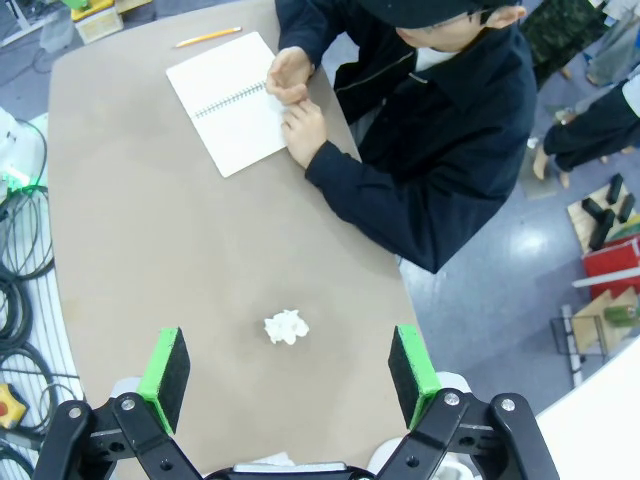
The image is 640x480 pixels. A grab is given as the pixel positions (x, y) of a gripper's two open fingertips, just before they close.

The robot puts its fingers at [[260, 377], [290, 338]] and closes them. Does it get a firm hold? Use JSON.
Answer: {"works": false, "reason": "finger_hits_object"}

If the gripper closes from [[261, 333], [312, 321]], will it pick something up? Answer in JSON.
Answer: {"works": true}

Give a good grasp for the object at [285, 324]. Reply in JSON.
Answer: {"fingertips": [[277, 350], [296, 303]]}

